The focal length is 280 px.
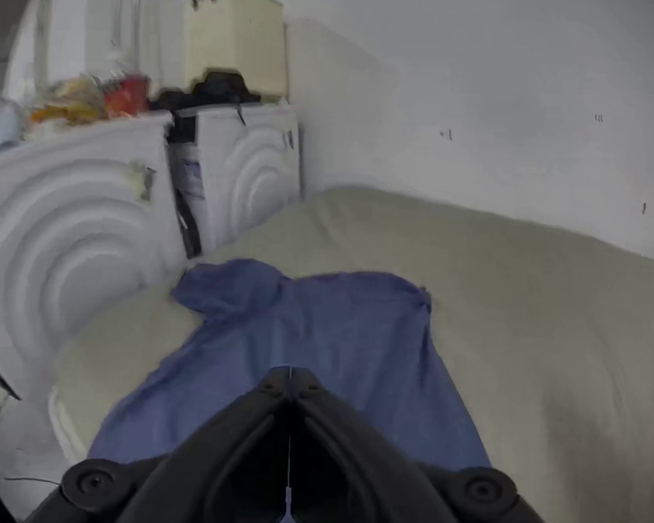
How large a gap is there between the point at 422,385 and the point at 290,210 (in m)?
0.65

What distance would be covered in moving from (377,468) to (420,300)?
40.5cm

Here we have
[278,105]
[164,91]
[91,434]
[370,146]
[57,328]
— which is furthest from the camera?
[370,146]

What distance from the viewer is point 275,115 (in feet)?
2.93

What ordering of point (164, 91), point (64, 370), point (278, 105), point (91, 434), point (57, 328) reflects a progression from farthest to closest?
point (278, 105) → point (164, 91) → point (57, 328) → point (64, 370) → point (91, 434)

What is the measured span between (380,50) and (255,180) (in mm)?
732

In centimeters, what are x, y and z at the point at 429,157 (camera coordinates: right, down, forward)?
(41.4, -40.5, 102.4)

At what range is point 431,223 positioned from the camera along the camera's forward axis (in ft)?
2.56

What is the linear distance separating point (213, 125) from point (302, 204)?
374mm

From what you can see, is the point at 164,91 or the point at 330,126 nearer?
the point at 164,91

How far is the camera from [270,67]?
913mm

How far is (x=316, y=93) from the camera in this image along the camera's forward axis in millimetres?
1081

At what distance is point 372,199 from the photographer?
3.156 ft

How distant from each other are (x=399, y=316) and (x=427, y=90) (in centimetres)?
93.2

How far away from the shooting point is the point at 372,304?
1.428 feet

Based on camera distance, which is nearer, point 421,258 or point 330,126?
point 421,258

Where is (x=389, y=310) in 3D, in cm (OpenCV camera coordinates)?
(9.5, 7.4, 41.5)

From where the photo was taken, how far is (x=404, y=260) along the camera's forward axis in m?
0.58

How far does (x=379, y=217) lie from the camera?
798mm

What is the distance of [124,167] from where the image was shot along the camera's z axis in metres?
0.44

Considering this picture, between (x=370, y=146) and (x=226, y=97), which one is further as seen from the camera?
(x=370, y=146)

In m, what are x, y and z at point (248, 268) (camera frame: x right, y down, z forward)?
(-0.131, 0.013, 0.456)

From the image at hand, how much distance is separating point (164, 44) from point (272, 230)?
127.7 centimetres
